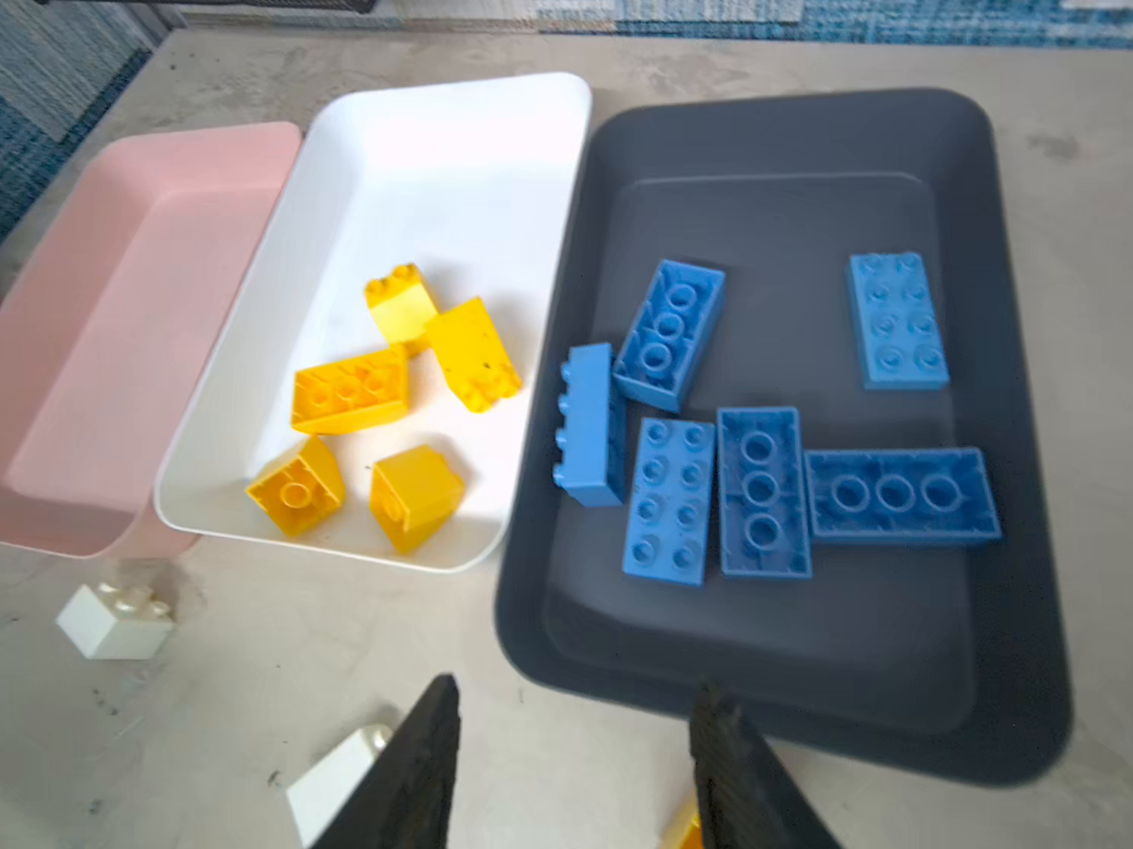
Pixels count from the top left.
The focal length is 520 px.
**Question:** Suppose a toy car drives from the yellow lego at (x=297, y=488) straight to the photo's left side. Does it have to cross the middle of the photo?
**Answer:** no

**Question:** To drop the yellow lego at (x=297, y=488) out of the shot soonest, which way should the camera pan, right or left?
**Answer:** right

